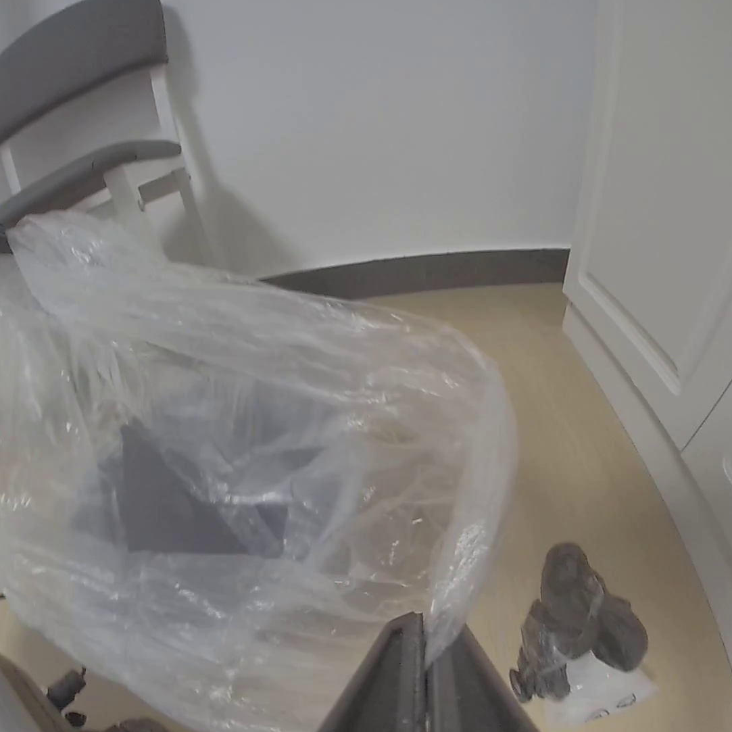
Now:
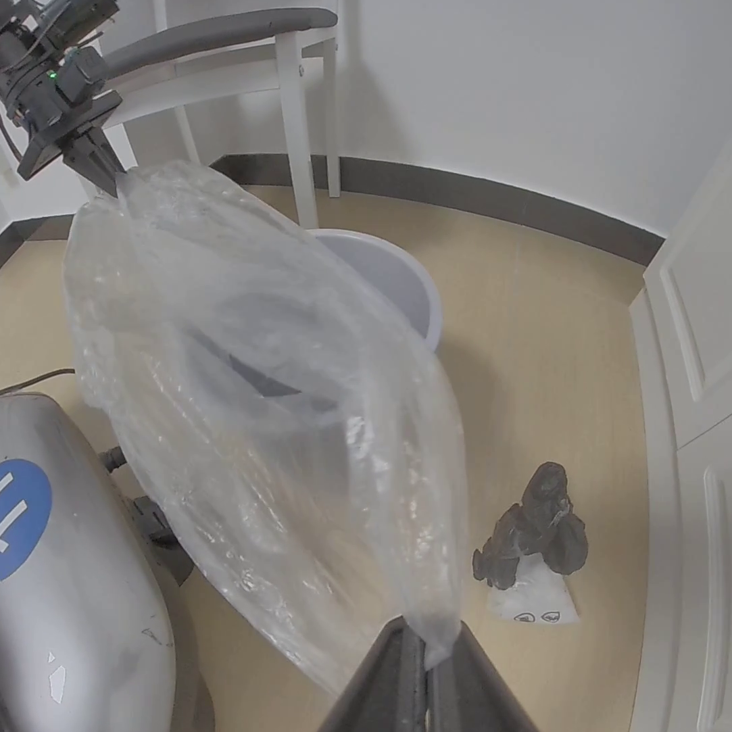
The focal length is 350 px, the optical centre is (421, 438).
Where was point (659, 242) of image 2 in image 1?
[565, 254]
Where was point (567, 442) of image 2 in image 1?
[561, 496]
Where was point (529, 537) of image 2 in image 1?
[568, 638]
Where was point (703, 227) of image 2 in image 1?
[603, 218]
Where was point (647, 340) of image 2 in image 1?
[594, 353]
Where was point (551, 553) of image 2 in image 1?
[603, 649]
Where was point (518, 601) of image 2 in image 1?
[582, 704]
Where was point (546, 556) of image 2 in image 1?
[598, 654]
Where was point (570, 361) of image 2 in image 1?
[528, 407]
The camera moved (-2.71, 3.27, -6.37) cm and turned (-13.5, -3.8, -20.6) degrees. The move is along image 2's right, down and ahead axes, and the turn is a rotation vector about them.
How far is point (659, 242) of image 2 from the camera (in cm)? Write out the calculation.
Same point in image 1: (565, 254)
Lens distortion: too large to triangulate
Depth by eye ≈ 68.4 cm
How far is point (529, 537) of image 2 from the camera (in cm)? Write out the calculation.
Same point in image 1: (568, 638)
Lens distortion: too large to triangulate
Depth by eye ≈ 32.6 cm
